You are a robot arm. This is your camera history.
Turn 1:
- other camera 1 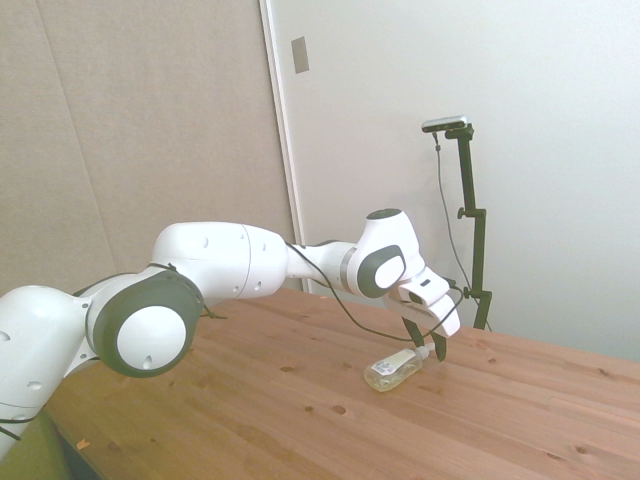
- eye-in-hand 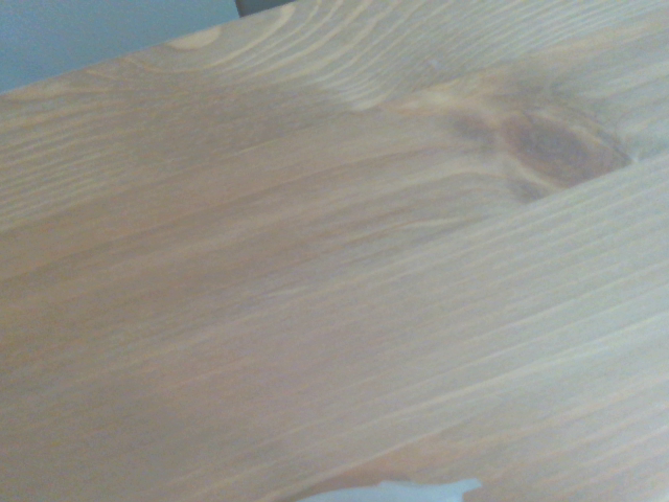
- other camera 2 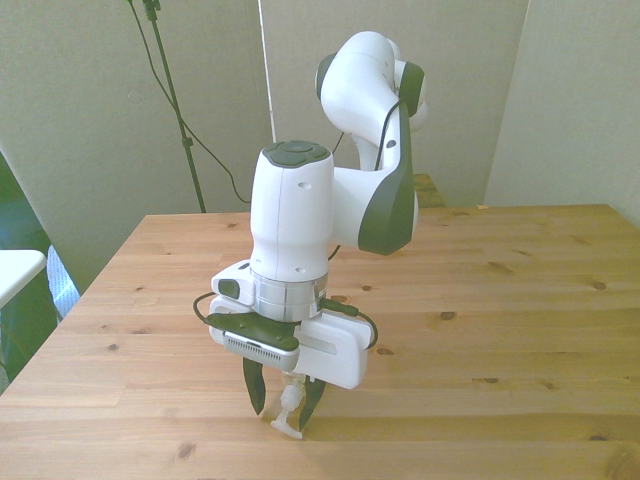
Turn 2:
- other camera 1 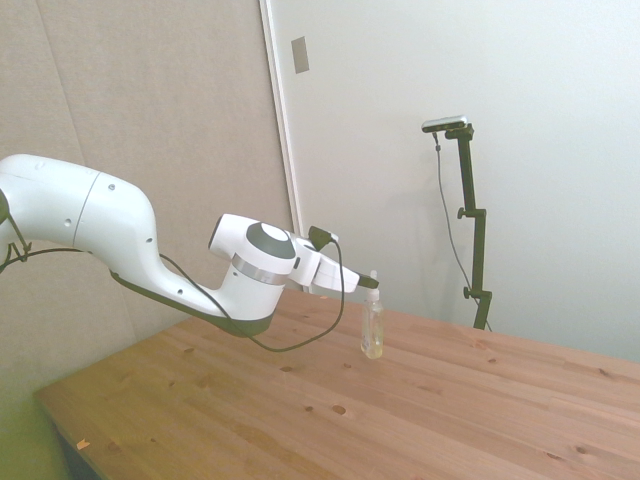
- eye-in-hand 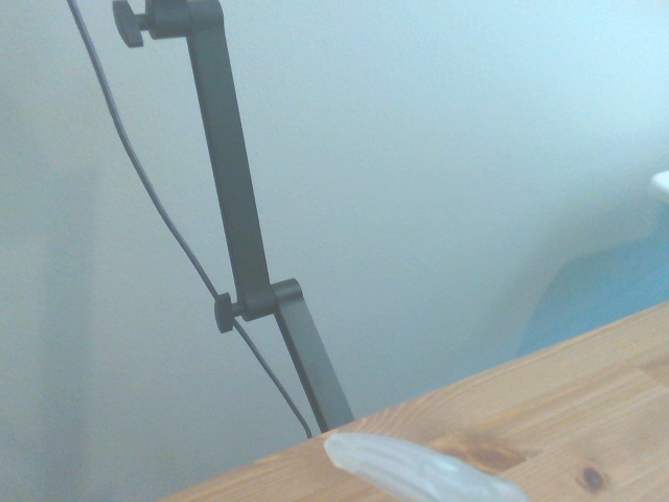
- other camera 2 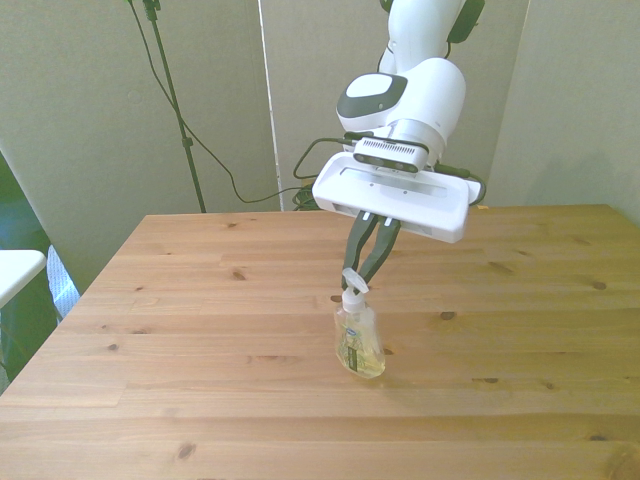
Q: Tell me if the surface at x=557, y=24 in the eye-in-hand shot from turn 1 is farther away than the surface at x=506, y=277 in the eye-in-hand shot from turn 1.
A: yes
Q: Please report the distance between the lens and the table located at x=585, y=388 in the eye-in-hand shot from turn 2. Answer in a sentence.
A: The table located at x=585, y=388 in the eye-in-hand shot from turn 2 is at a depth of 19.2 inches.
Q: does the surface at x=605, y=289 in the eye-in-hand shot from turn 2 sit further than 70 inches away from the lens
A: no
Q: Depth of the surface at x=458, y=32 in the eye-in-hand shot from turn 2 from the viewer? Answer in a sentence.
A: The picture puts the surface at x=458, y=32 in the eye-in-hand shot from turn 2 at a depth of 27.5 inches.
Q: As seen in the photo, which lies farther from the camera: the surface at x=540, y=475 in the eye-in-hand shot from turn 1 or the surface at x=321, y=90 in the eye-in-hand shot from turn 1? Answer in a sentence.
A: Of the surface at x=540, y=475 in the eye-in-hand shot from turn 1 and the surface at x=321, y=90 in the eye-in-hand shot from turn 1, the camera is farther from the surface at x=321, y=90 in the eye-in-hand shot from turn 1.
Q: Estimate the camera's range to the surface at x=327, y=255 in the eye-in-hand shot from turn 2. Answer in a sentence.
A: The range from the camera to the surface at x=327, y=255 in the eye-in-hand shot from turn 2 is 29.3 inches.
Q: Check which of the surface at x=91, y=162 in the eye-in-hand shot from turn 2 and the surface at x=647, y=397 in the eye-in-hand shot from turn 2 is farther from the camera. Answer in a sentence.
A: Of the surface at x=91, y=162 in the eye-in-hand shot from turn 2 and the surface at x=647, y=397 in the eye-in-hand shot from turn 2, the one farther from the camera is the surface at x=91, y=162 in the eye-in-hand shot from turn 2.
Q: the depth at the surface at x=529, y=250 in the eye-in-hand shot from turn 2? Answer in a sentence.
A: The surface at x=529, y=250 in the eye-in-hand shot from turn 2 lies at roughly 35.9 inches from the camera.
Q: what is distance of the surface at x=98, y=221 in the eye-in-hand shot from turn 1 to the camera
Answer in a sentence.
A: The surface at x=98, y=221 in the eye-in-hand shot from turn 1 appears at a camera distance of 6.7 inches.
